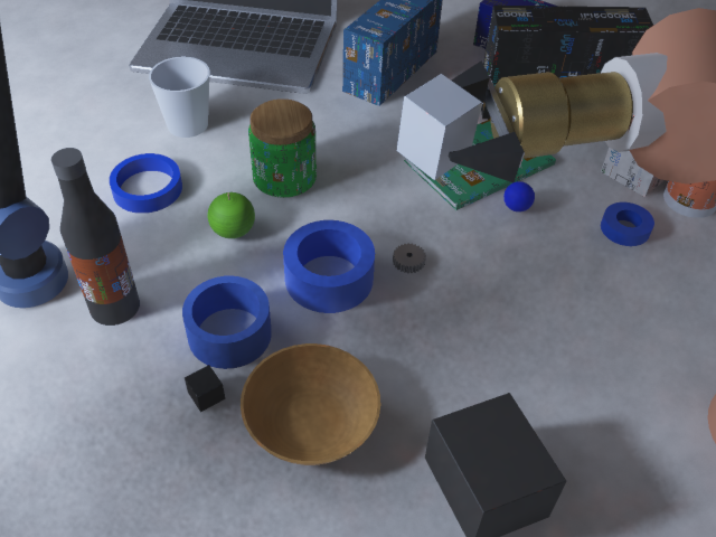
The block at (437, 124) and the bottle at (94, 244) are 0.40 meters apart.
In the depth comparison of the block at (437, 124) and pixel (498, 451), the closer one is the block at (437, 124).
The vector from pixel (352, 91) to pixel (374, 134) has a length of 0.10 meters.
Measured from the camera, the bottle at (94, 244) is 0.81 meters away.
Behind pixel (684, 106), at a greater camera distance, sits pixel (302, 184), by 0.40 meters.
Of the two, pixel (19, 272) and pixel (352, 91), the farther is pixel (352, 91).
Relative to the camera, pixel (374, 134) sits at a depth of 1.16 meters.
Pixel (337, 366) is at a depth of 0.85 meters.
